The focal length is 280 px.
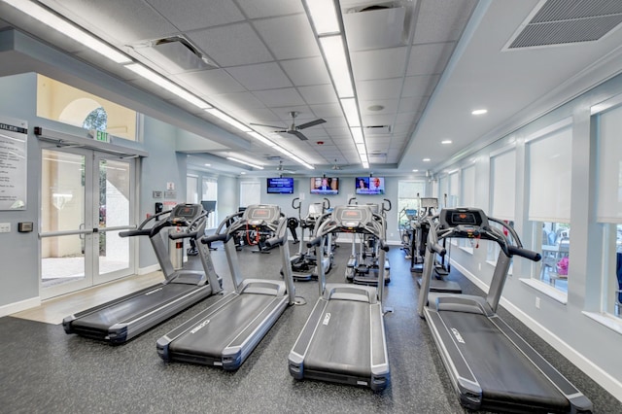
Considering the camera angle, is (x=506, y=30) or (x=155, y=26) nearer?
(x=506, y=30)

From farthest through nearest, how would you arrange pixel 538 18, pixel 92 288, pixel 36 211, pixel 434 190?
pixel 434 190, pixel 92 288, pixel 36 211, pixel 538 18

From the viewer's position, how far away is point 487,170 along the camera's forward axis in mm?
5266

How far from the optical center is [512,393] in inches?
81.7

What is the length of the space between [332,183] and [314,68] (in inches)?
327

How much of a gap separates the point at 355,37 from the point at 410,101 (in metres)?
1.85

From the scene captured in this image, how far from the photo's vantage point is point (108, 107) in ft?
17.3

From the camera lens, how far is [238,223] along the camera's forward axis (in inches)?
170

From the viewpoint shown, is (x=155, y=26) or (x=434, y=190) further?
(x=434, y=190)

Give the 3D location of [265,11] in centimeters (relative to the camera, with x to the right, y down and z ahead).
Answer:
(-36, -158, 223)

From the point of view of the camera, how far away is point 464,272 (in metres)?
6.30

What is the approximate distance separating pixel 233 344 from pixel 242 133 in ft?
14.7

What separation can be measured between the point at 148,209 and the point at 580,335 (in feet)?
23.0

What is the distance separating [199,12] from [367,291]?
11.9 feet

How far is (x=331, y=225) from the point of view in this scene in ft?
13.3

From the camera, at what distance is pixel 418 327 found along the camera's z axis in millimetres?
3514

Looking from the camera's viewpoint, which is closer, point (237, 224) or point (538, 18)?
point (538, 18)

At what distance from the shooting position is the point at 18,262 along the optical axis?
3.82 m

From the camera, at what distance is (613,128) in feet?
8.20

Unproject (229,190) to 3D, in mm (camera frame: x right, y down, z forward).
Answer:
(-3659, -723, 12500)

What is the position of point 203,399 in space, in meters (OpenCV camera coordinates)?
(-0.86, 1.55, 2.22)

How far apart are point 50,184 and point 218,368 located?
163 inches

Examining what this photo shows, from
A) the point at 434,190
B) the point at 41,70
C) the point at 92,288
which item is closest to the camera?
the point at 41,70
